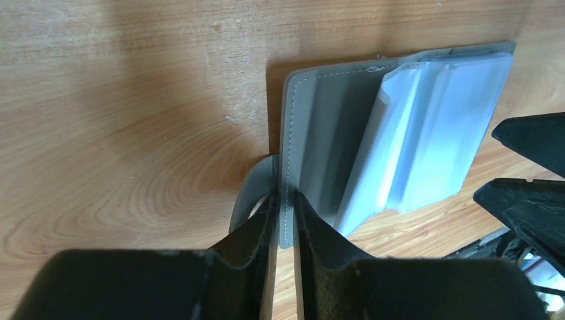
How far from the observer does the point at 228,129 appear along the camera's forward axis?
0.12m

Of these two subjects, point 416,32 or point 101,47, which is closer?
point 101,47

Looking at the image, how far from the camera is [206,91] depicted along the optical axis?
10.9cm

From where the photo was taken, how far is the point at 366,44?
13.0cm

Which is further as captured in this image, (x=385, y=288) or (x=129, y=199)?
(x=129, y=199)

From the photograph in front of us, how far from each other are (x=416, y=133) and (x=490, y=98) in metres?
0.05

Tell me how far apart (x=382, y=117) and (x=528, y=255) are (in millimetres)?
419

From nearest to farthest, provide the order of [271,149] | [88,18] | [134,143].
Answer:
1. [88,18]
2. [134,143]
3. [271,149]

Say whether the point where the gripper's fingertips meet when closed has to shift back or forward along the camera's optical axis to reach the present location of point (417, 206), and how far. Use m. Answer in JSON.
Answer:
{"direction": "forward", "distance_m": 0.035}

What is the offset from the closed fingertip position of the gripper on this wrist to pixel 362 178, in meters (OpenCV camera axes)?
(0.040, -0.009, 0.001)

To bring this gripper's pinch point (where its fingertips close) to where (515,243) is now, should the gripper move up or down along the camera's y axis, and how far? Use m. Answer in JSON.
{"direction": "down", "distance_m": 0.082}

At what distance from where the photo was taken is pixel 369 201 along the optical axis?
6.43 inches

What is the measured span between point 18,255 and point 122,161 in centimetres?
5.3

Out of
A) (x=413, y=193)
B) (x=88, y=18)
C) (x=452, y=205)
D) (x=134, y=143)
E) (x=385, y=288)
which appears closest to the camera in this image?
(x=385, y=288)

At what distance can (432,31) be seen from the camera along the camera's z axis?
0.469 ft

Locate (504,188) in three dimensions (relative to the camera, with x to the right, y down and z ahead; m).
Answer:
(0.089, 0.010, 0.118)

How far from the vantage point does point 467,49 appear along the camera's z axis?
0.516 feet

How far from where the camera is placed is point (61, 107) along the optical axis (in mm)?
91

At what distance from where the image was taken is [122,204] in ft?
0.38

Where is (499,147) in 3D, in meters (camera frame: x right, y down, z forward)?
(0.175, -0.013, 0.236)

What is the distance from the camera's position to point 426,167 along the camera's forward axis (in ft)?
0.55

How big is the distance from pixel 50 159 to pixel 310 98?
9.8cm

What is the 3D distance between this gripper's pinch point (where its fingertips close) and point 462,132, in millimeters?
111

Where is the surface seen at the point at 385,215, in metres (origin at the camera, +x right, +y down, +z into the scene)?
(0.071, 0.038, 0.210)

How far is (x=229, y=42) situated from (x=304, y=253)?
0.253 ft

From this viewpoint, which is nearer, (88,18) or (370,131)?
(88,18)
